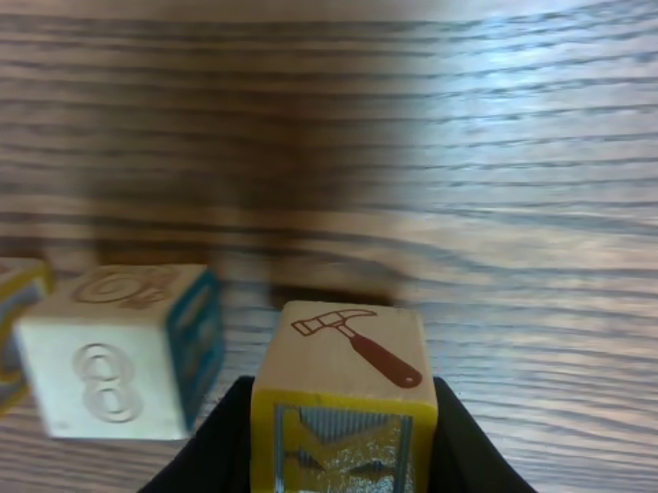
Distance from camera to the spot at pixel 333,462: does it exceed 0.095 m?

no

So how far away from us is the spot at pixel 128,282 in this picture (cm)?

about 10.2 cm

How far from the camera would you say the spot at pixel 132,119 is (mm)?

about 102 mm

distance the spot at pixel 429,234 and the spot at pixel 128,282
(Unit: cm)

about 7.1 cm

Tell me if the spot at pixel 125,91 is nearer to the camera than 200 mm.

yes

